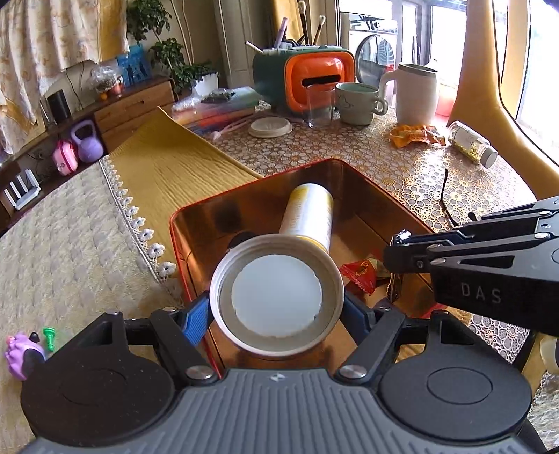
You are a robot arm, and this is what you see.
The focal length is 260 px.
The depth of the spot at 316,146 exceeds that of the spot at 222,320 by 28.7 cm.
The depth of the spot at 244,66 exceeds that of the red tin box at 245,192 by 117.1 cm.
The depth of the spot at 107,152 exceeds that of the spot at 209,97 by 81.5 cm.
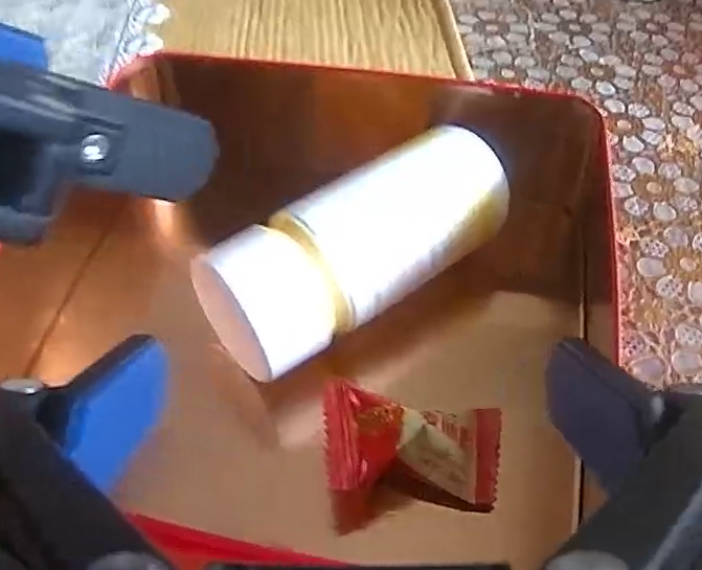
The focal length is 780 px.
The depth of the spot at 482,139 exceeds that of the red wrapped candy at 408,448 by 6.6 cm.
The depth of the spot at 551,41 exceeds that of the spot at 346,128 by 11.1 cm.
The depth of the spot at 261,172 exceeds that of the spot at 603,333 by 10.1 cm.
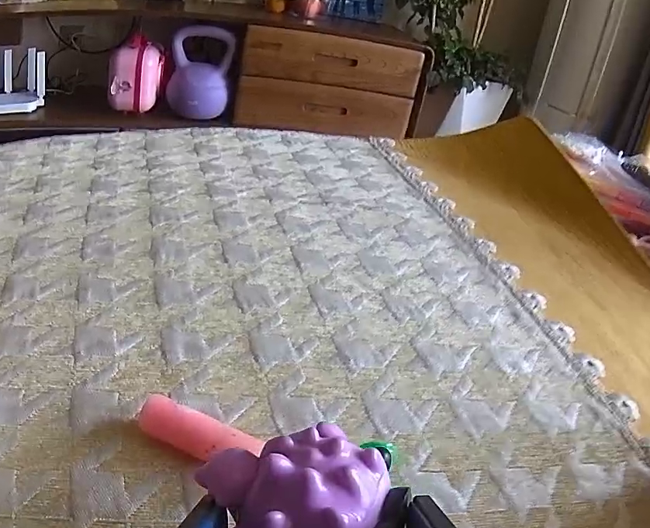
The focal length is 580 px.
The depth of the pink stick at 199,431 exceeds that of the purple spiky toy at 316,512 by 9.0 cm.
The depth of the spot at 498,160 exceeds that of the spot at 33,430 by 36.9 cm.
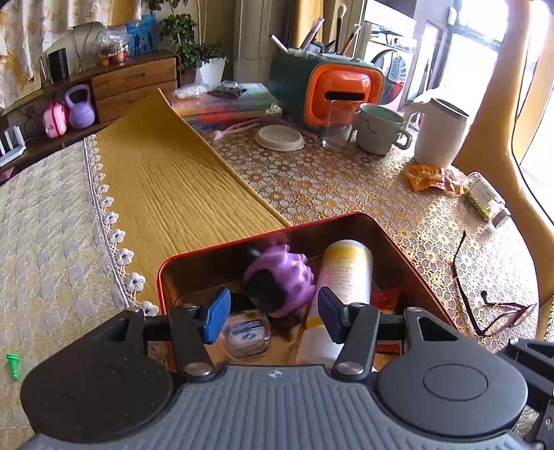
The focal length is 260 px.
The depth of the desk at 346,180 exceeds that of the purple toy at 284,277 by 19.3 cm.
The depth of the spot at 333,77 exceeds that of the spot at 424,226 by 6.4 cm.
